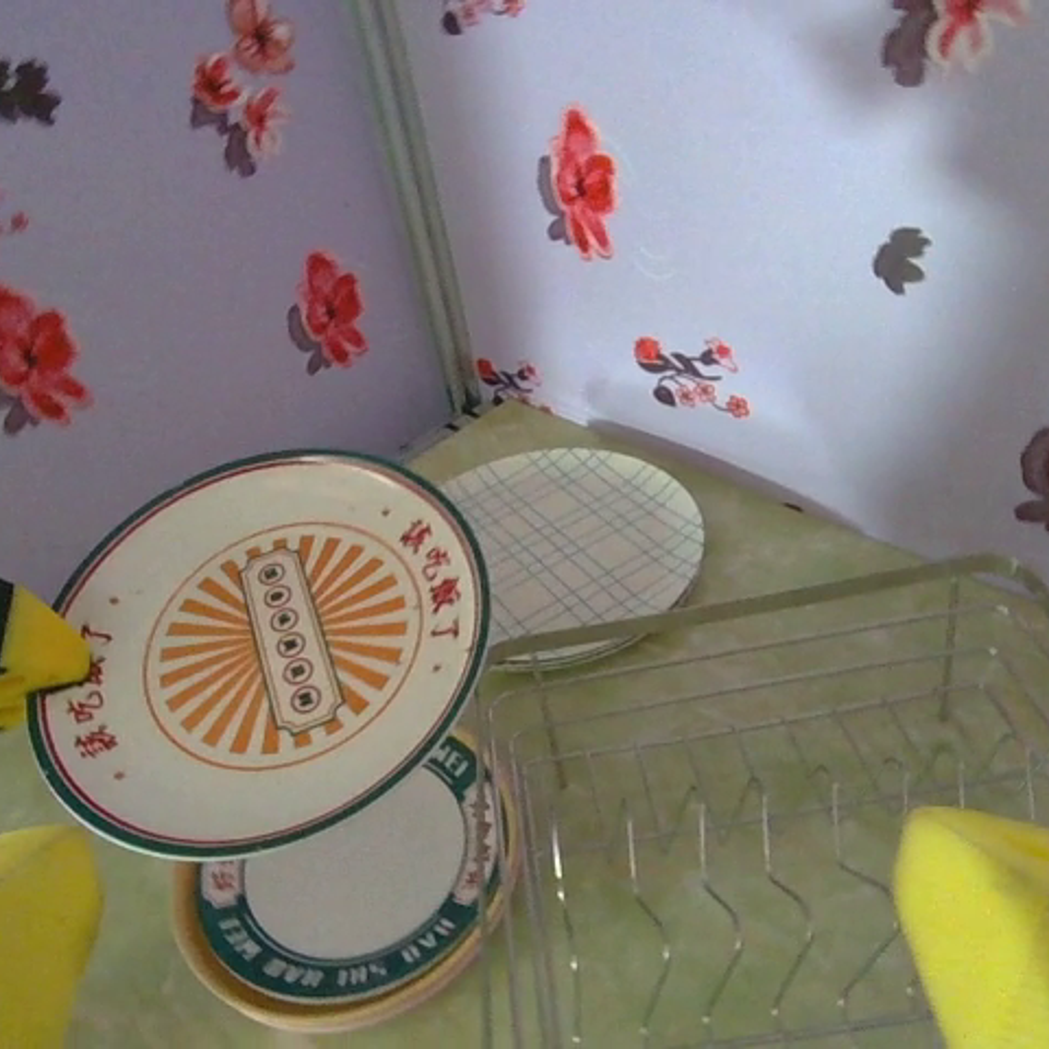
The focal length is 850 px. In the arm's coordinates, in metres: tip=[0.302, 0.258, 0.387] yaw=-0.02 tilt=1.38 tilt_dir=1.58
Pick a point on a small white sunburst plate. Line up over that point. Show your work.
Small white sunburst plate: at (283, 621)
Where the gripper would land: below the picture
Offset right in the picture ≈ -0.105 m
Offset up in the picture ≈ 0.199 m
Picture right, in the arm's axes = (cos(yaw), sin(yaw)) = (cos(-0.02), sin(-0.02)) = (1.000, -0.020)
Picture up, in the arm's axes = (-sin(yaw), cos(yaw)) = (0.020, 1.000)
Move = offset right × picture right + offset up × picture up = -0.105 × (1.000, -0.020) + 0.199 × (0.020, 1.000) = (-0.101, 0.201) m
Goal = tip + move = (0.302, 0.258) + (-0.101, 0.201) = (0.201, 0.459) m
Distance to move = √((-0.101)² + 0.201²) = 0.225 m
Lined up already (within 0.02 m)? 0.225 ≥ 0.02, so no
